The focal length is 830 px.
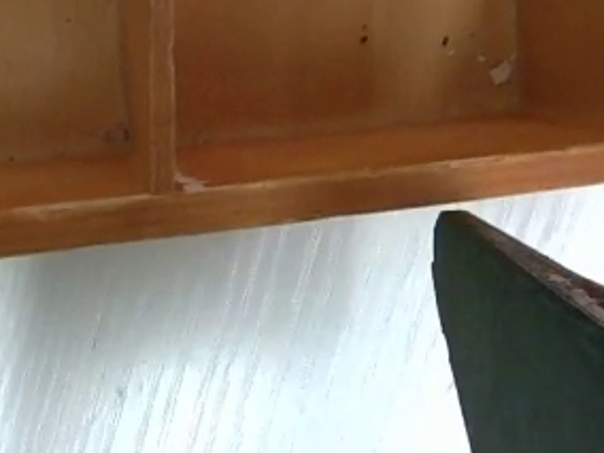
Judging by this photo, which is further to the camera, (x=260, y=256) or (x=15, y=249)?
(x=260, y=256)

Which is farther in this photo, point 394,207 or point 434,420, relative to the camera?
point 434,420

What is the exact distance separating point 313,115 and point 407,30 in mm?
24

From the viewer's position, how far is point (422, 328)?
185 millimetres

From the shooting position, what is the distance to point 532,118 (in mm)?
159

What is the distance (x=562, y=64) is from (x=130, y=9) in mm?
79

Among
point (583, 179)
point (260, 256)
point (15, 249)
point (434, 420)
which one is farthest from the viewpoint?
point (434, 420)

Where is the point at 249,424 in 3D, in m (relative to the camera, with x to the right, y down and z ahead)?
(-0.011, 0.040, 0.177)

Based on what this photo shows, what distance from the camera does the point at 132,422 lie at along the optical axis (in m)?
0.169

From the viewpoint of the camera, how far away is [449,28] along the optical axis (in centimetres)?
15.8

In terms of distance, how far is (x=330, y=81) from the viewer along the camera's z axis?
15.3 centimetres

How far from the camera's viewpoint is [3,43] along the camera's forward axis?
0.133 meters

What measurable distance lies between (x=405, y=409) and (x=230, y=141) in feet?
0.251

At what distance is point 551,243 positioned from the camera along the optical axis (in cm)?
19.2

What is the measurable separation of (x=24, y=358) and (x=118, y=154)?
4.7cm

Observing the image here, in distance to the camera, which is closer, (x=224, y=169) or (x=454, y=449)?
(x=224, y=169)

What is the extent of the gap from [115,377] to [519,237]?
0.091 meters

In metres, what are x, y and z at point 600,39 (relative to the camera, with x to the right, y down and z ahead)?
(0.050, -0.032, 0.144)

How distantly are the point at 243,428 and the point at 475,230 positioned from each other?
7.0 cm

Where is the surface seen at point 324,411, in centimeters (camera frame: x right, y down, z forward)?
(0.4, 3.8, 18.2)

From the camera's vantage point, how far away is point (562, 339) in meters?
0.103

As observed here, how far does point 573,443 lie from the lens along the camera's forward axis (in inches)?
3.99

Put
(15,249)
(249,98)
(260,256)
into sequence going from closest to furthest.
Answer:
(15,249) → (249,98) → (260,256)
